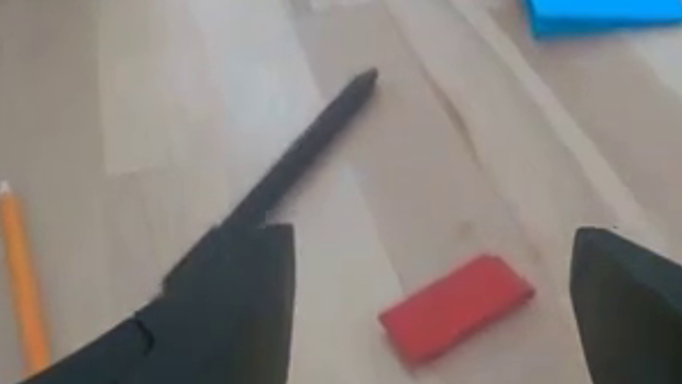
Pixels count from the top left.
1. What is the depth value of the pencil at pixel (19,273)?
10.4 in
2. which is deeper the surface at (241,14) or the surface at (390,179)
the surface at (241,14)
3. If I'm looking through this camera, how far away is the black pen at pixel (296,158)?
11.4 in
4. What's the camera's distance to the surface at (605,58)?
12.8 in
5. Please compute the straight-line distance between the black pen at pixel (296,158) and the pencil at pixel (19,273).
4.1 in
